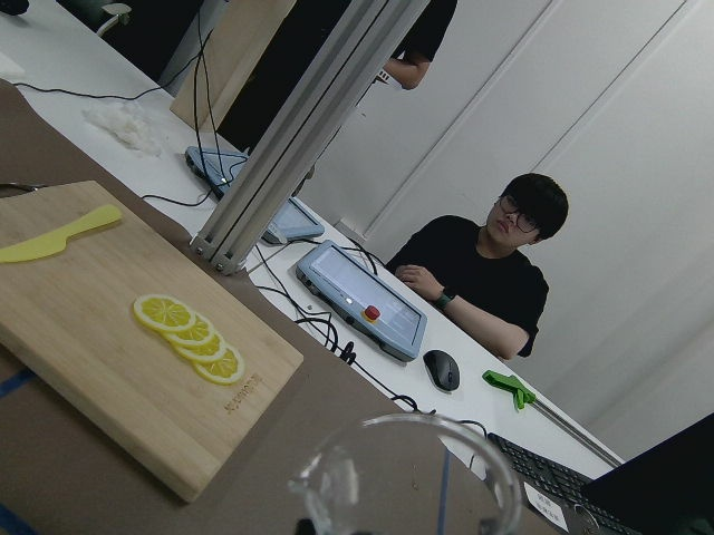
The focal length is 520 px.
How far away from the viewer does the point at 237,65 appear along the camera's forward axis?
121.3 cm

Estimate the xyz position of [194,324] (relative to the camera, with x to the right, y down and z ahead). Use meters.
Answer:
(-0.160, 0.058, 0.506)

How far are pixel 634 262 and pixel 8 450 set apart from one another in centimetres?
253.6

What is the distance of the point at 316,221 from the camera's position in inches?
47.58

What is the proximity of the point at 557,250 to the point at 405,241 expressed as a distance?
2.350 ft

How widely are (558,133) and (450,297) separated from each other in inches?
49.93

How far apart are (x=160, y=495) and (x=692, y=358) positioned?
230.3 cm

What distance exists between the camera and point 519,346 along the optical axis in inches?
55.99

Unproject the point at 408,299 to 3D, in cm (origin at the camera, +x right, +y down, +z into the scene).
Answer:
(12.5, 8.3, 127.2)

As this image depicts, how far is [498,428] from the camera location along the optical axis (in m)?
1.051

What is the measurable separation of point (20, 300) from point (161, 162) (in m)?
0.662

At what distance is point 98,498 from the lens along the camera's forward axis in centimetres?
35.4

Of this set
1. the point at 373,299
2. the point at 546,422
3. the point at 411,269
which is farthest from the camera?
the point at 411,269

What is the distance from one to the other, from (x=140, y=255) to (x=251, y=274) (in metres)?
0.364

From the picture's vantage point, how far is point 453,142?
2.384 m

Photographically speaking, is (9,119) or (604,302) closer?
(9,119)

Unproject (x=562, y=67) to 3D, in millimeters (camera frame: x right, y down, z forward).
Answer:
(874, -849, 2203)

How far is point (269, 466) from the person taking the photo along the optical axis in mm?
470

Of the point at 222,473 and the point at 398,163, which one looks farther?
the point at 398,163

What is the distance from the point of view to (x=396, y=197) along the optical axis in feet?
8.202

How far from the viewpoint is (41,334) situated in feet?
1.325

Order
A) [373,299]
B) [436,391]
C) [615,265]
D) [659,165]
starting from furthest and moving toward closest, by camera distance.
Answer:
[615,265] → [659,165] → [373,299] → [436,391]

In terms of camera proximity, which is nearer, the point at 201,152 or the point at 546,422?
the point at 201,152
